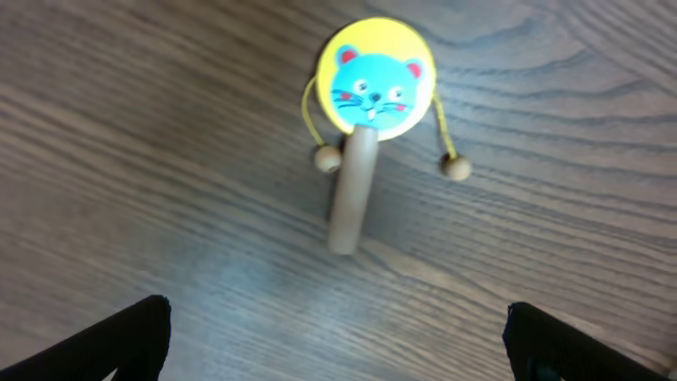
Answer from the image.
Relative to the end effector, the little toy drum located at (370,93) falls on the right.
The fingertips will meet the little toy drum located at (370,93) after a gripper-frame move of 0.6 inches right, 1.8 inches up and 3.1 inches forward.
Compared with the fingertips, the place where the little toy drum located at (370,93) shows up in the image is higher.
